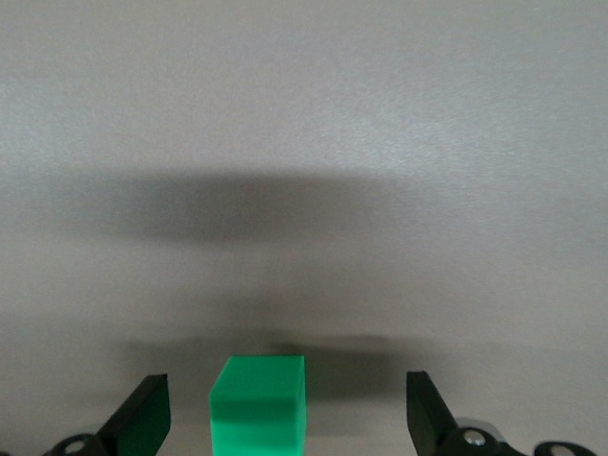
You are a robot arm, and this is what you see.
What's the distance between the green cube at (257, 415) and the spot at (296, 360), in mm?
34 mm
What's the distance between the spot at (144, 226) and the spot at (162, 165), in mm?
29 mm
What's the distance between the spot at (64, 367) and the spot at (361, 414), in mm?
142 mm
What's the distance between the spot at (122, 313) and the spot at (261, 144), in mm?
100 mm
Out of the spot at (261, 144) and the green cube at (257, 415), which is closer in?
the green cube at (257, 415)
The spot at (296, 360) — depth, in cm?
17.8 cm
